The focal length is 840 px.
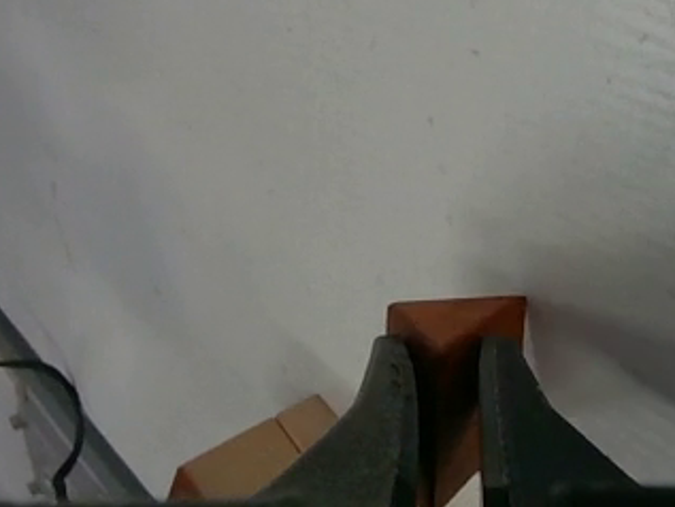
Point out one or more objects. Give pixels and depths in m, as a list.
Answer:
- tan blocks (260, 454): 0.233 m
- reddish-brown triangular block (461, 324): 0.145 m

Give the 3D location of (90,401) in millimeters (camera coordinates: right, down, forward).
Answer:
(-132, 80, 482)

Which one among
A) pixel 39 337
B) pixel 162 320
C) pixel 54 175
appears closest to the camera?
pixel 162 320

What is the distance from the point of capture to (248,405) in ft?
0.977

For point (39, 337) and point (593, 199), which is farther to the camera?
point (39, 337)

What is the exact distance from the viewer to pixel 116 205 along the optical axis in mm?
350

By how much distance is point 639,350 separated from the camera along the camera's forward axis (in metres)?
0.146

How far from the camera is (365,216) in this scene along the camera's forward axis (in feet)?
0.666

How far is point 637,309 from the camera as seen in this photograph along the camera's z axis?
0.143 metres

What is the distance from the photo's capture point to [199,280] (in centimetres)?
29.8

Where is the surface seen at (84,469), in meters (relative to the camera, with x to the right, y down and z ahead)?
(-0.141, 0.122, 0.500)

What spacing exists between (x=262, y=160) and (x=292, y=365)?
6.5 cm

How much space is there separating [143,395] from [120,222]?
87 mm

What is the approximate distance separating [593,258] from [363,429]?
68mm

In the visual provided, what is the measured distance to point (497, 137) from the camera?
15.8 centimetres

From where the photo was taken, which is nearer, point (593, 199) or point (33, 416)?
point (593, 199)

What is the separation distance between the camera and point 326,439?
0.097m

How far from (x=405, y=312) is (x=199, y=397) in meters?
0.205
